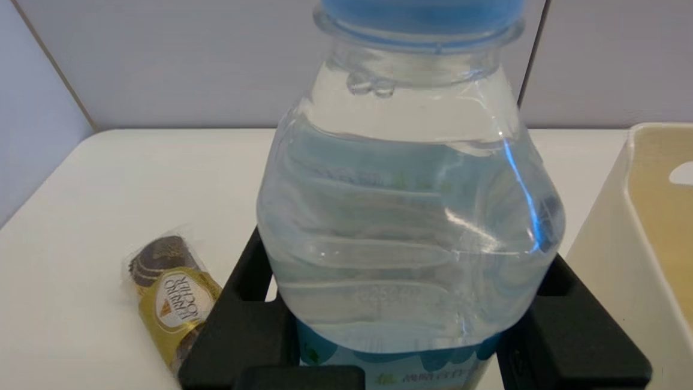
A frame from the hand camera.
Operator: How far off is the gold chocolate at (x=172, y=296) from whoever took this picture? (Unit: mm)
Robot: 212 mm.
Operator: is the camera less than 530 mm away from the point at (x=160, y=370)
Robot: Yep.
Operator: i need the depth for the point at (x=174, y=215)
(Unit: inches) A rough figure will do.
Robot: 12 in.
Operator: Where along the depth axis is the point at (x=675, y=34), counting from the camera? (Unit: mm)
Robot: 281 mm.
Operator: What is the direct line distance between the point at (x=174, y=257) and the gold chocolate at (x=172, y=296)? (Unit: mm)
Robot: 29 mm.
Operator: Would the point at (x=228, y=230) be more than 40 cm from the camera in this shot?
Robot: Nope.
